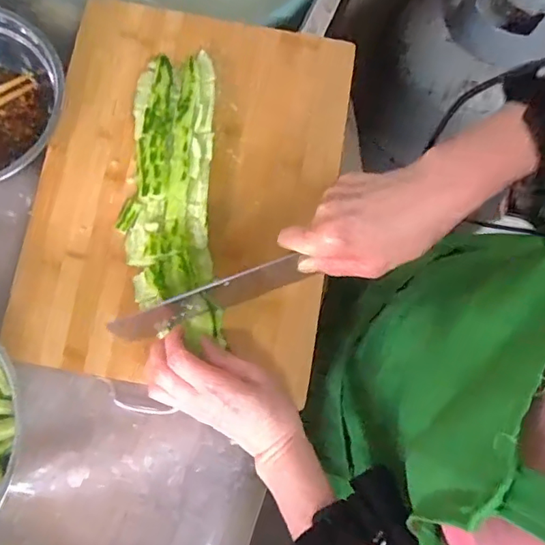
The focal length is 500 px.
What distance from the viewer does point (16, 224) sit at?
49.3cm

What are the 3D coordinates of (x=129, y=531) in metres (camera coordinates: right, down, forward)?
(-0.124, 0.224, 0.404)

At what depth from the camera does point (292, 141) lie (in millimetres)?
499

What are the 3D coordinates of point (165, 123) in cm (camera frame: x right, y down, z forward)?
(-10.2, -13.9, 47.2)

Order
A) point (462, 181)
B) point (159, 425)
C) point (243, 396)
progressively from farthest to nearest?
1. point (159, 425)
2. point (243, 396)
3. point (462, 181)

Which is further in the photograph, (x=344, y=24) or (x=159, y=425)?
(x=344, y=24)

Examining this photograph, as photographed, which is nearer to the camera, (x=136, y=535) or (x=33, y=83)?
(x=136, y=535)

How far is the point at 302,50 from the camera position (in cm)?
52.5

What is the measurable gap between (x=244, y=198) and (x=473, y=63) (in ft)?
1.987

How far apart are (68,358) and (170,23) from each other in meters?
0.349

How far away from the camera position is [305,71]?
519 millimetres

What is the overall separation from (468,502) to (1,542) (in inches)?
14.84

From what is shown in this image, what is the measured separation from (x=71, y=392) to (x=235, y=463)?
0.161 metres

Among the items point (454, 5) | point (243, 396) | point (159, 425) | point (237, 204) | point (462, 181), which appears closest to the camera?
point (462, 181)

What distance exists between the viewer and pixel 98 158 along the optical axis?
471mm

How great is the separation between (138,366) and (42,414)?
0.094 metres

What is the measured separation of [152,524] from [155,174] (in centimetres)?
31.2

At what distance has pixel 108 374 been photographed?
1.389 ft

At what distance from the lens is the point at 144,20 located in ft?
1.697

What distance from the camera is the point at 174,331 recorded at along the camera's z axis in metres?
0.395

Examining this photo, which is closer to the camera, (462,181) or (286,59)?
(462,181)

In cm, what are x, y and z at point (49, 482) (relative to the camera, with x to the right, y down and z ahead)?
(-19.3, 18.2, 40.1)

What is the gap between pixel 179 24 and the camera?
1.704 feet
